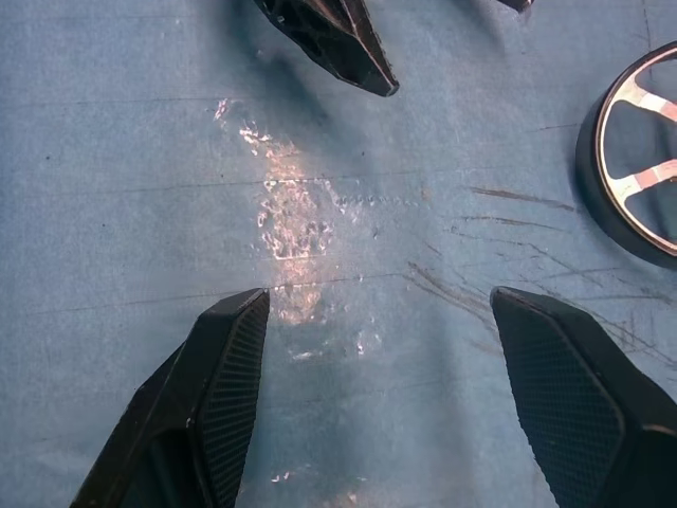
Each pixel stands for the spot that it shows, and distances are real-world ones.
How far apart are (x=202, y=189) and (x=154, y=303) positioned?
0.040m

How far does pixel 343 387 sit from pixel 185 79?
120mm

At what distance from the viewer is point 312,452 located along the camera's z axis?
0.432 feet

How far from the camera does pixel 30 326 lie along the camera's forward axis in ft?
0.407

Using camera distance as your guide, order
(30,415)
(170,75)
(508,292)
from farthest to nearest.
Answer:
(170,75) → (30,415) → (508,292)

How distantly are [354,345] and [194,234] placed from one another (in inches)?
2.54

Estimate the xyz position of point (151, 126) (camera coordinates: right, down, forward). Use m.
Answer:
(-0.062, -0.044, 0.142)

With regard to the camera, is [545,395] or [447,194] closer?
[545,395]

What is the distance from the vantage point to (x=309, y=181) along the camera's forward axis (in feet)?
0.487

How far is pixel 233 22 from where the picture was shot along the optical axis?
0.505 ft

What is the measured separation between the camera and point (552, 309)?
0.264 feet

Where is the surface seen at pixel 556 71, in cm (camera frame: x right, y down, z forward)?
(9.5, -7.8, 17.5)

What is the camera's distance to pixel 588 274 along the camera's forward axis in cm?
15.8

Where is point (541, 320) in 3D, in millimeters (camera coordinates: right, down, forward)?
(40, 13, 81)

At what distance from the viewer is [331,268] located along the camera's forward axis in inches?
5.65

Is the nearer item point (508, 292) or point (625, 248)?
point (508, 292)

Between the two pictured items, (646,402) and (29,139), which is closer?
(646,402)

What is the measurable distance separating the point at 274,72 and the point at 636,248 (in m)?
0.149

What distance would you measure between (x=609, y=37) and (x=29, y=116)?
0.233 m

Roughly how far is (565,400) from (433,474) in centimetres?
7.9

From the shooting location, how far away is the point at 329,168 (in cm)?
15.1

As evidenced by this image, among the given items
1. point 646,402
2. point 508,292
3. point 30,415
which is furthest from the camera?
point 30,415

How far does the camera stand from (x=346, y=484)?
0.432 ft
